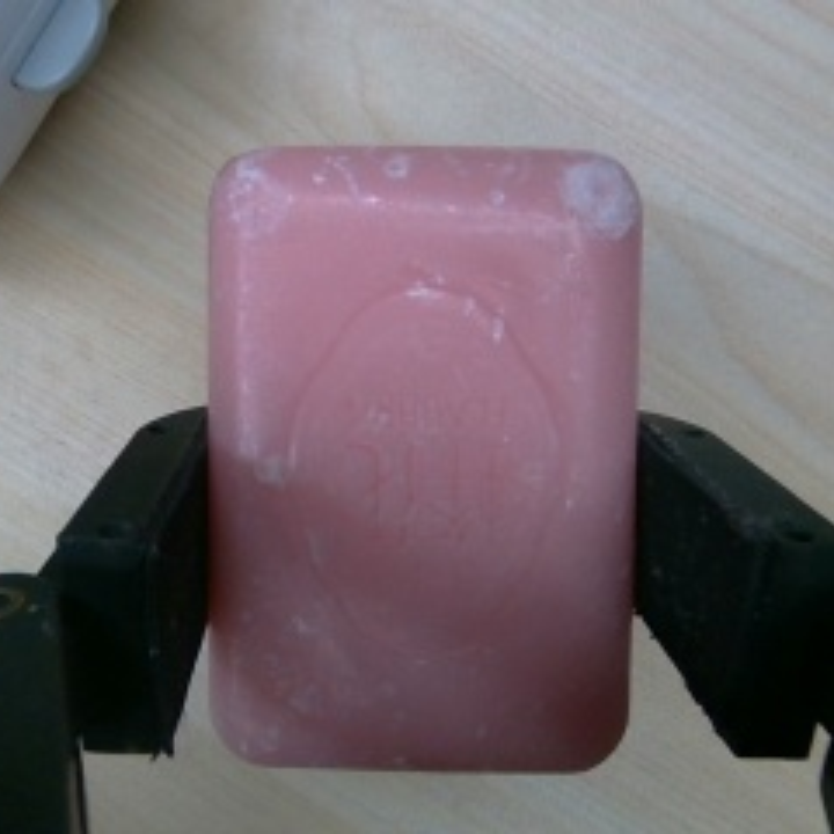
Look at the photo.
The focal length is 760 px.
the pink soap overall length (cm) = 7.1
width (the pink soap) (cm) = 4.9
